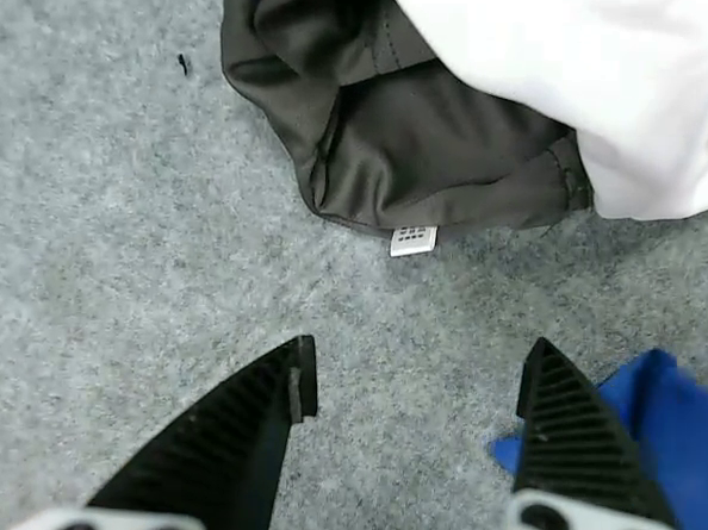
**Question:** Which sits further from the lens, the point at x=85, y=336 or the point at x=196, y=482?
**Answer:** point at x=85, y=336

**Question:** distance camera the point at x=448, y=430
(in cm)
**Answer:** 22.3

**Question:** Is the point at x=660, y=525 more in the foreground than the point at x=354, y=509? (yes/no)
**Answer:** yes

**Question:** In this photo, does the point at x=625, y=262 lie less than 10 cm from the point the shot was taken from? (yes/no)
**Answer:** no

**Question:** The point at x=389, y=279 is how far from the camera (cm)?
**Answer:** 20.9

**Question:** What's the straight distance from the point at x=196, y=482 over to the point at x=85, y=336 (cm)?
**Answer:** 14.8

